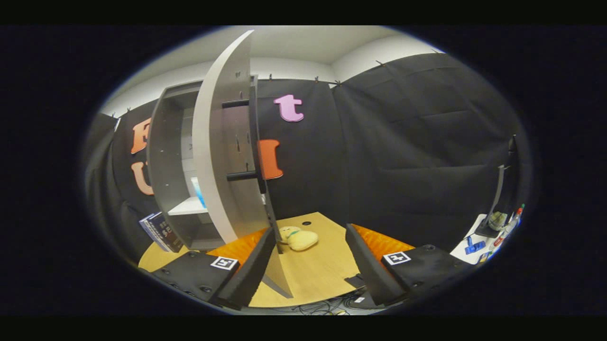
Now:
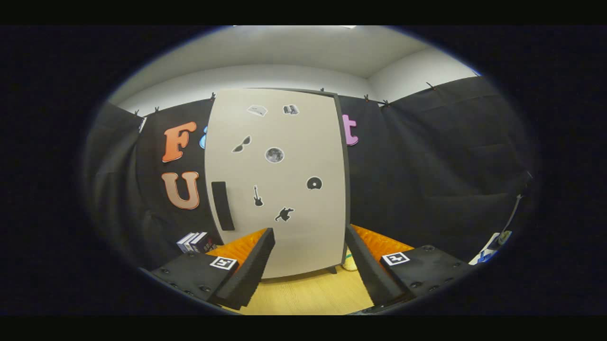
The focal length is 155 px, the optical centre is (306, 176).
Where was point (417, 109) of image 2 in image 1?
[367, 84]
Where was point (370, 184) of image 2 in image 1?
[320, 161]
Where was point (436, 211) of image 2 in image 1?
[395, 184]
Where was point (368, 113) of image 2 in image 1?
[316, 92]
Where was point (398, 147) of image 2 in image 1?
[348, 122]
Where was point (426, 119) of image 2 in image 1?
[377, 92]
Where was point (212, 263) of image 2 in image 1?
on the gripper
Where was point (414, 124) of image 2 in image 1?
[364, 98]
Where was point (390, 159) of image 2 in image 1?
[341, 135]
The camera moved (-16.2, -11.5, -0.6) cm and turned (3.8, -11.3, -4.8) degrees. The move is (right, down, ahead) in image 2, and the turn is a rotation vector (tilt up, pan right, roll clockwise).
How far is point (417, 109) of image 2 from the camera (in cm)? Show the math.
Match in image 1: (367, 84)
Lens distortion: too large to triangulate
Depth by eye ≈ 95.2 cm
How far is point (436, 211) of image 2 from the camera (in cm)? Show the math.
Match in image 1: (395, 184)
Lens distortion: too large to triangulate
Depth by eye ≈ 83.7 cm
